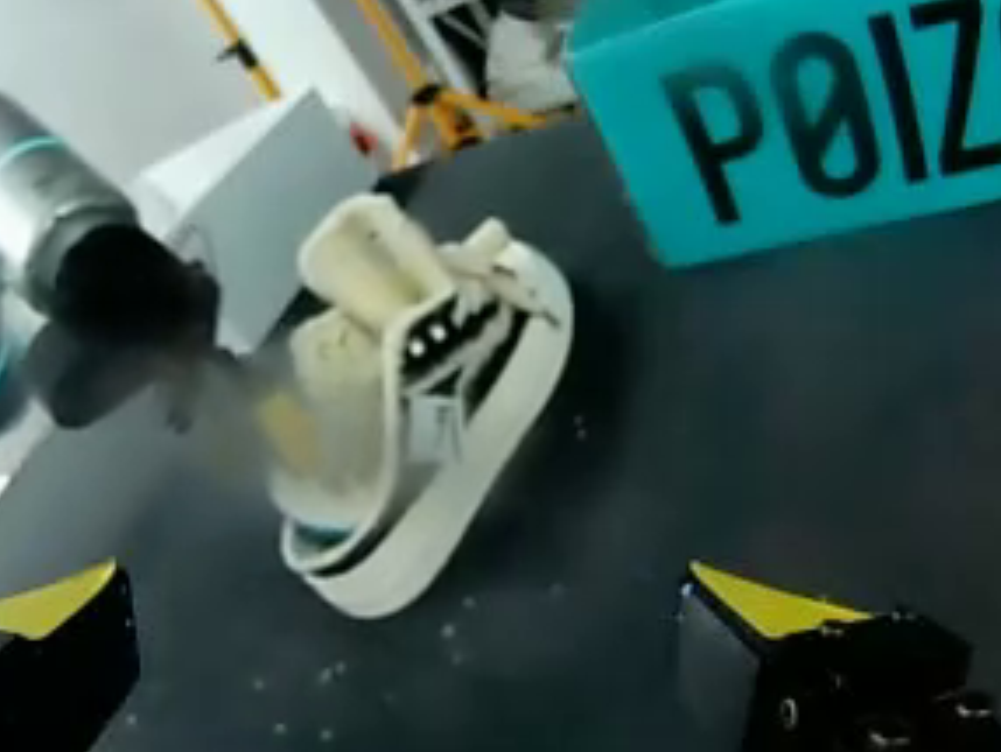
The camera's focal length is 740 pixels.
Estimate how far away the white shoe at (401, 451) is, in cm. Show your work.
Actual size ≈ 20.9 cm
Endpoints: (365, 617), (447, 245)
Apparent size = sqrt((447 - 365)^2 + (617 - 245)^2) = 381 px
Distance = focal length * actual size / apparent size = 740 * 20.9 / 381 = 40.6 cm
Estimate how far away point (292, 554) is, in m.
0.36
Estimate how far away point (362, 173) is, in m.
0.85
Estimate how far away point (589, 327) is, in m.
0.45
